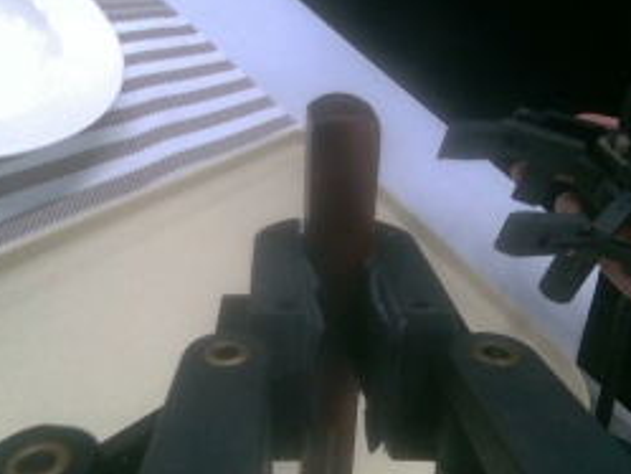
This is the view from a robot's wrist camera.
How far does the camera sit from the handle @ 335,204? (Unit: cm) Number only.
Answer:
8.7
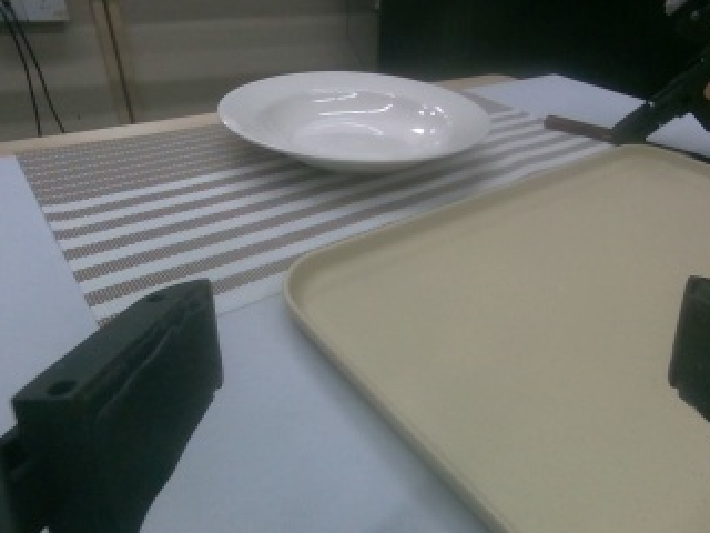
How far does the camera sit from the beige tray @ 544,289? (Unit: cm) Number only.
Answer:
24.8
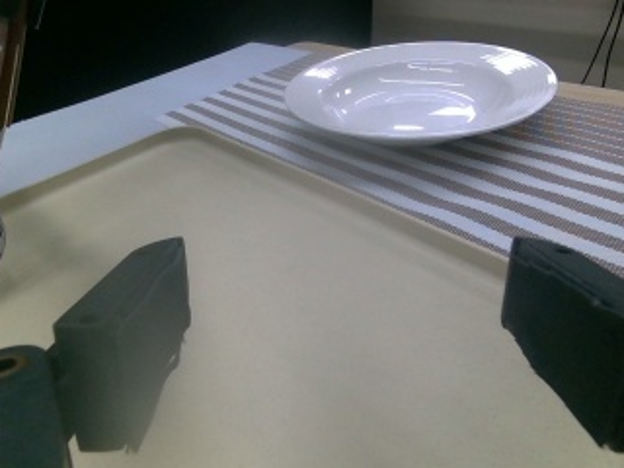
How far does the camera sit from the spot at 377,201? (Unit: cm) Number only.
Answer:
27.7
